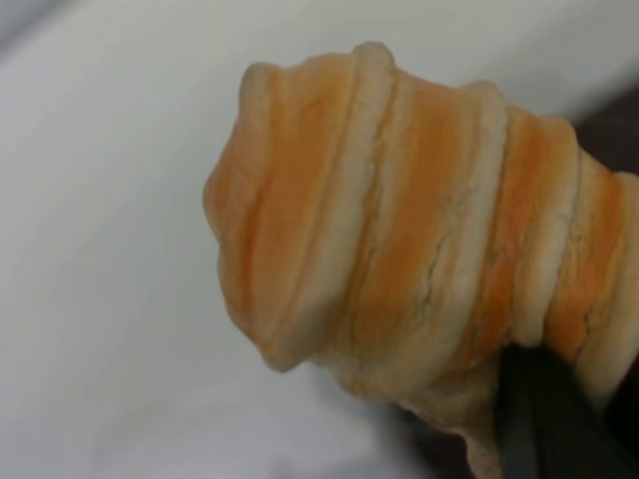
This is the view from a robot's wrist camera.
What's the range from the camera to pixel (215, 373) (millimeters)? Leave out the unit.
297
What's the distance from my viewpoint to pixel (205, 63) (millimeters)? Leave out the unit.
342
From this vantage point, how far off is pixel (79, 194) (millimeters)? Leave out the unit.
332
Would you say pixel (16, 241) lies more than 200 mm from where the camera is?
yep
